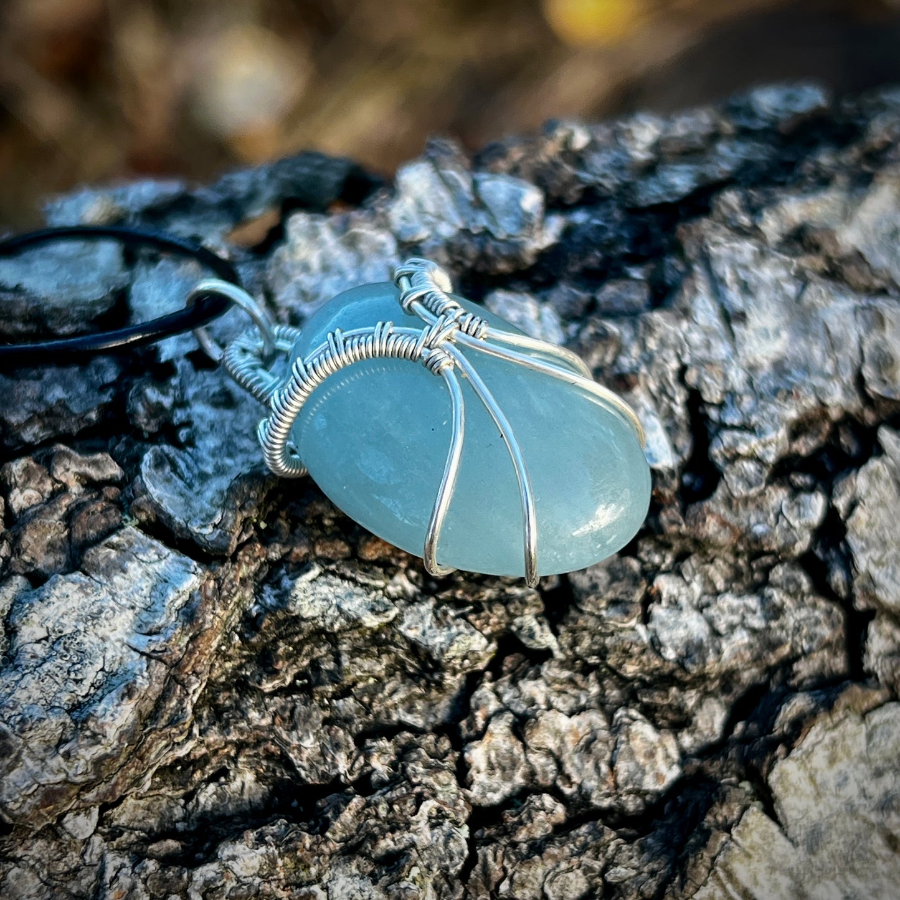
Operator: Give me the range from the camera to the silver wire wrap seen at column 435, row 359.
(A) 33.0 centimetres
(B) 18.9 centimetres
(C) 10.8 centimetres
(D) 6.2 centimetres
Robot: (C)
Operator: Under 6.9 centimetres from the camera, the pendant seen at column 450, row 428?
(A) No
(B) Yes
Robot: (A)
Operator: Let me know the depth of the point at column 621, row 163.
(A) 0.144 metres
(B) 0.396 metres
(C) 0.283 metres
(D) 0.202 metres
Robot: (A)
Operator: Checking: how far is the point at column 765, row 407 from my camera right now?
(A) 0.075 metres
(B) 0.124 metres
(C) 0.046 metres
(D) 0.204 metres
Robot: (B)
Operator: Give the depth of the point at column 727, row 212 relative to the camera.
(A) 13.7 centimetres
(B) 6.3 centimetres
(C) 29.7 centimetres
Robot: (A)
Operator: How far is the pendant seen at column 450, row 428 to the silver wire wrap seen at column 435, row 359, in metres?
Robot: 0.006 metres
